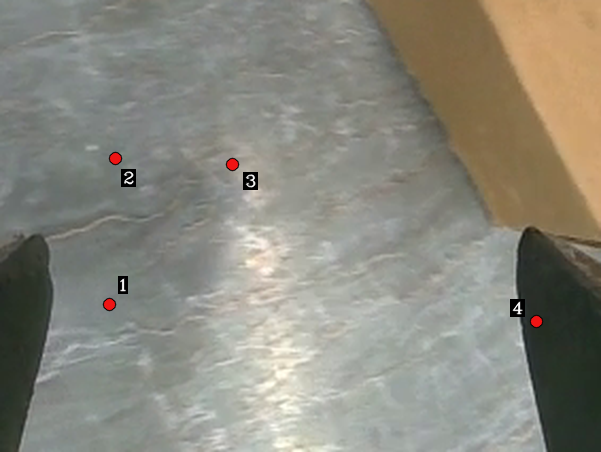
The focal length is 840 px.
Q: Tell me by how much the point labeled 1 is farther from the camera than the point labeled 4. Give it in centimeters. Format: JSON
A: {"estimate_cm": 8.6}
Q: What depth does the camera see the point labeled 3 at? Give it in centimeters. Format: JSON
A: {"estimate_cm": 23.3}
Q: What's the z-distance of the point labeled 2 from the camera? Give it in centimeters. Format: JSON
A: {"estimate_cm": 22.2}
